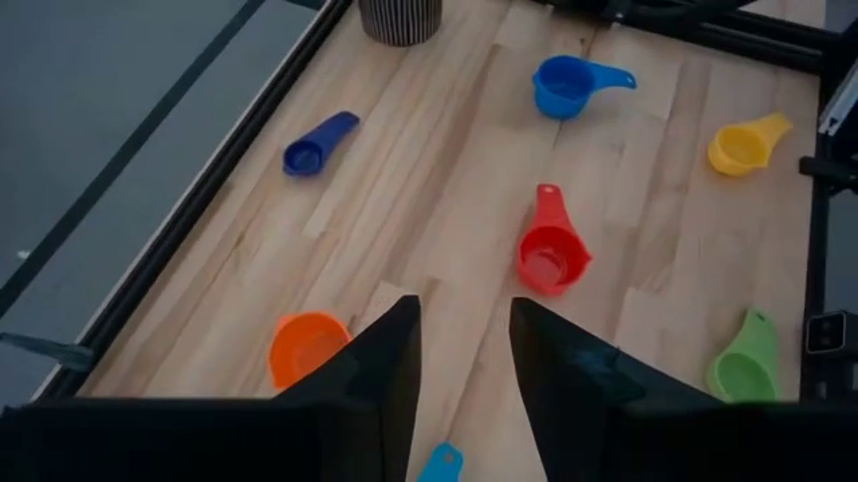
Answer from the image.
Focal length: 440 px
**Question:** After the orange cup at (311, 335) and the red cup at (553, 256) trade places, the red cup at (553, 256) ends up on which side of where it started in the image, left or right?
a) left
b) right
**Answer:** a)

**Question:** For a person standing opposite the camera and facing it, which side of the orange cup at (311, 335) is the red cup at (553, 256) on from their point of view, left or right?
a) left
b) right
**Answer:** a)

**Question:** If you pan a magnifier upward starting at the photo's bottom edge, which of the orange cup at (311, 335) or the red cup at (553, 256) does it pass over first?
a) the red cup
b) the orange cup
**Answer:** b)

